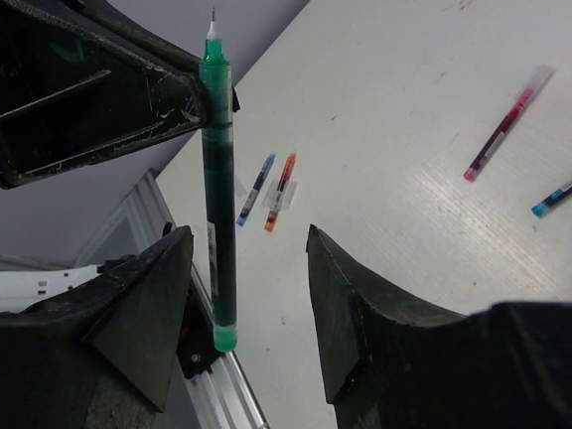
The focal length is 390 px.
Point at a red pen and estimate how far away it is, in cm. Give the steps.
Location: (544, 71)
Edges: (467, 180), (548, 66)
Size in pixels = √((548 − 467)² + (180 − 66)²) = 140 px
Real size ≈ 14.5 cm
Distance = focal length × real size / size in pixels = 390 × 14.5 / 140 = 40.4 cm
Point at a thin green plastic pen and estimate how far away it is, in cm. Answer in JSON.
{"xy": [215, 73], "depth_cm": 11.3}
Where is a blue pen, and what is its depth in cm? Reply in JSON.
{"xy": [268, 163], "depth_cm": 59.0}
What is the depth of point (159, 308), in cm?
10.3
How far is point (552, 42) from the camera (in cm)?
41.0
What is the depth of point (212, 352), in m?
0.526
